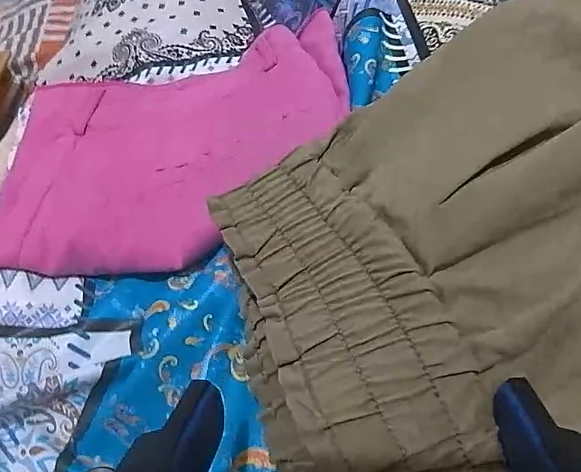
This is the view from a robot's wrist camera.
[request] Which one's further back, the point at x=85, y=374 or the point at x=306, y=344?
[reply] point at x=85, y=374
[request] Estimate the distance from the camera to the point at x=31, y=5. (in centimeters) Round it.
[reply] 64
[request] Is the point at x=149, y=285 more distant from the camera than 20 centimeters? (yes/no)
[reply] Yes.
